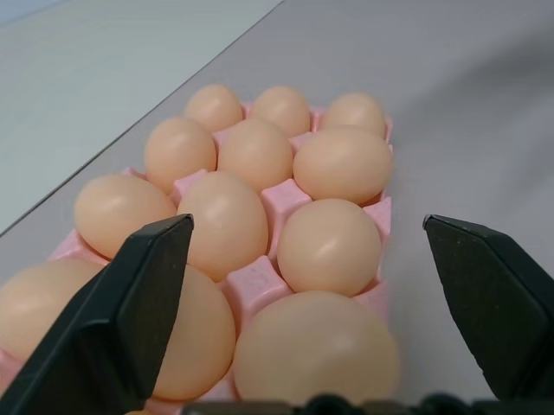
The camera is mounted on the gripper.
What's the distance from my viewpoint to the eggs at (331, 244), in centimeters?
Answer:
It's 11.7 cm away.
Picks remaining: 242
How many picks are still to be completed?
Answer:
242 picks
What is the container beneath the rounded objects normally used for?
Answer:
It is normally used to hold and protect eggs.
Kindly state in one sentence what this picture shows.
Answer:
The picture shows a pink tray of light brown eggs on a grey surface, viewed between two dark gripper fingers.
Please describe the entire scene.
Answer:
Rows of light brown eggs rest in a pink tray on a plain grey surface, with a paler area at the upper left. Two dark gripper fingers extend into view from the left and right near the bottom of the picture.
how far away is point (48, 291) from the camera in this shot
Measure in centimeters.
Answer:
The camera is 11.3 cm from point (48, 291).
